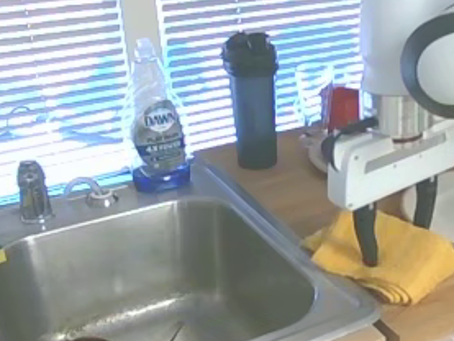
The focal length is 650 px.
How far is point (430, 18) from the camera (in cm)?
69.3
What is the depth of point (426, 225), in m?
0.853
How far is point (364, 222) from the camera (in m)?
0.788
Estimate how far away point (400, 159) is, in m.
0.773
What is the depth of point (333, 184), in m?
0.746
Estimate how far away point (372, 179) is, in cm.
75.3
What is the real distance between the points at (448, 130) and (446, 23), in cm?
23.7
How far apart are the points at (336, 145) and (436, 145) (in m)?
0.155
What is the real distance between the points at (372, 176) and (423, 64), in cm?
18.2
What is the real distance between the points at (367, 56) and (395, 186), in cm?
16.2
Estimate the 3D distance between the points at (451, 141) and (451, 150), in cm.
1.1
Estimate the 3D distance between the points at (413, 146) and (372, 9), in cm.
17.9
